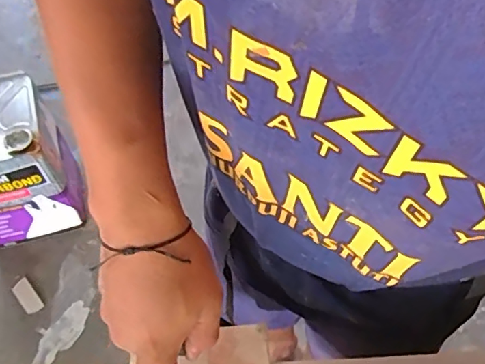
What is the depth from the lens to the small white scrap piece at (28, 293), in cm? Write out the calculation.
Edges: (17, 280), (38, 312)
Physical size parallel to the image plane: about 9.5 cm
Size in pixels = sqrt((38 - 17)^2 + (312 - 280)^2) = 38 px
Focal length: about 510 px
Depth = focal length * physical size / size in pixels = 510 * 9.5 / 38 = 127.5 cm
